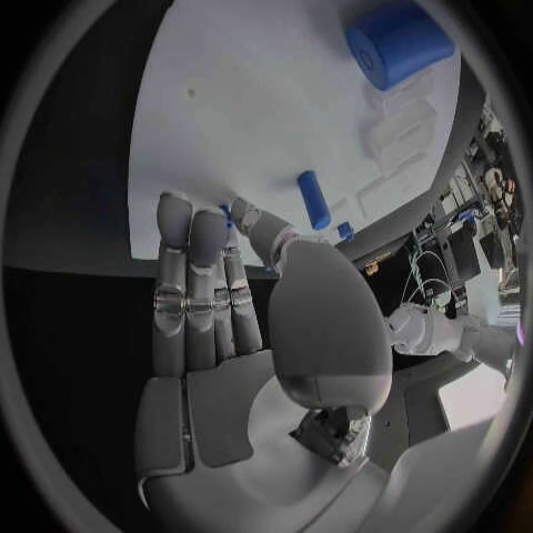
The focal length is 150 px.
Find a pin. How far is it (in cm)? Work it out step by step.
Position in the image: (314, 200)
Edges: (305, 171), (323, 228)
Apparent span = √((323 − 305)² + (228 − 171)²) = 60 px
Real span ≈ 4.0 cm
Distance from the camera = focal length × real span / apparent span = 150 × 4.0 / 60 = 10.0 cm
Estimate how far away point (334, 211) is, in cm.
19.0
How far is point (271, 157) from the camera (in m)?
0.101
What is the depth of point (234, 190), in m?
0.121
